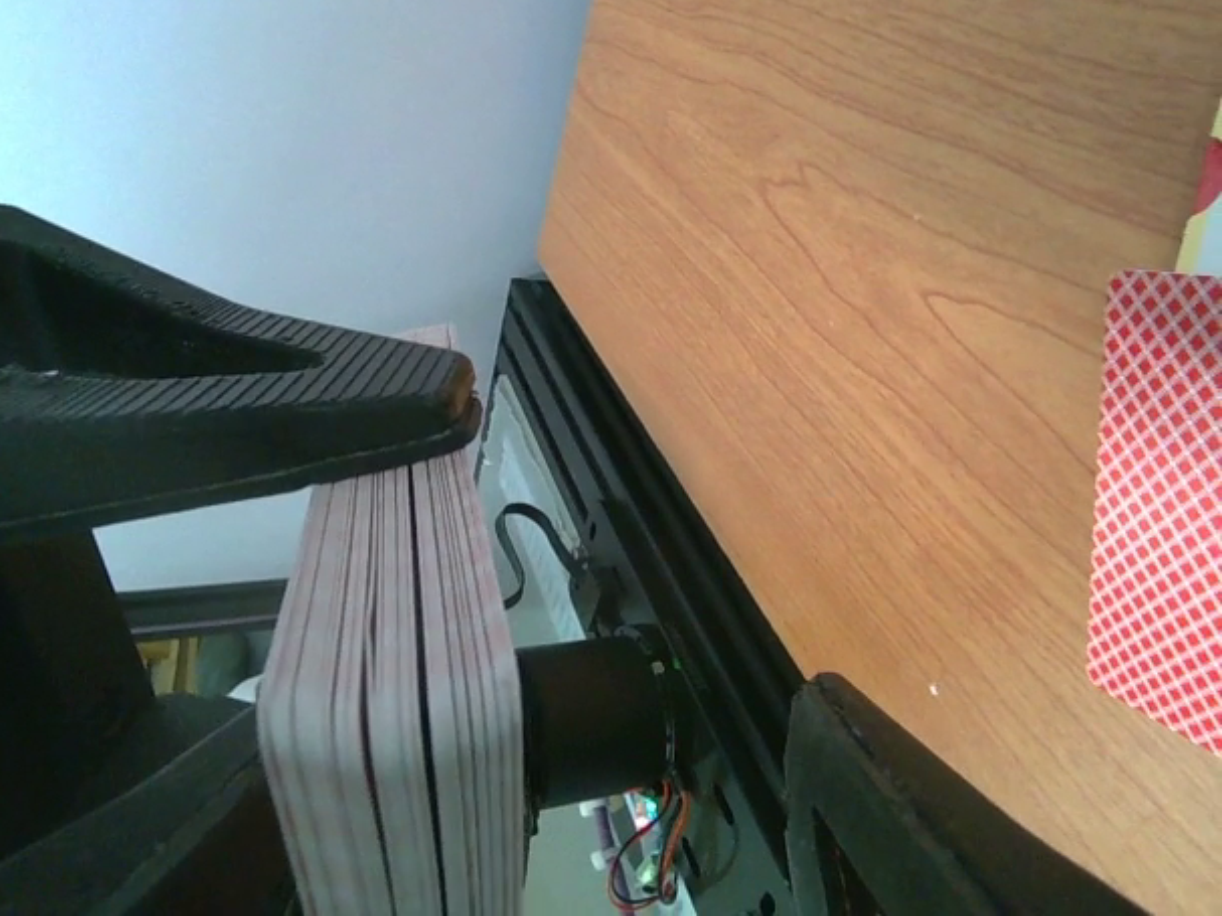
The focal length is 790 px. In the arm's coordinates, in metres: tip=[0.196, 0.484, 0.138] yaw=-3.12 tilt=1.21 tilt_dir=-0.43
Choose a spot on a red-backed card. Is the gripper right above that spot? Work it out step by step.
Red-backed card: at (1156, 534)
Going straight down, the gripper lands at: (1198, 619)
Offset right in the image: about -0.005 m
Offset up in the image: about 0.015 m
Image right, in the arm's axes = (cos(yaw), sin(yaw)) = (cos(-3.12), sin(-3.12)) = (-1.000, -0.022)
Image up, in the arm's axes = (-sin(yaw), cos(yaw)) = (0.022, -1.000)
Move = offset right * image right + offset up * image up = -0.005 * (-1.000, -0.022) + 0.015 * (0.022, -1.000) = (0.005, -0.015) m
Goal = tip + move = (0.196, 0.484) + (0.005, -0.015) = (0.201, 0.469) m
Length of the move = sqrt(0.005^2 + (-0.015)^2) = 0.016 m
Lined up (within 0.02 m)? 0.016 < 0.02, so yes
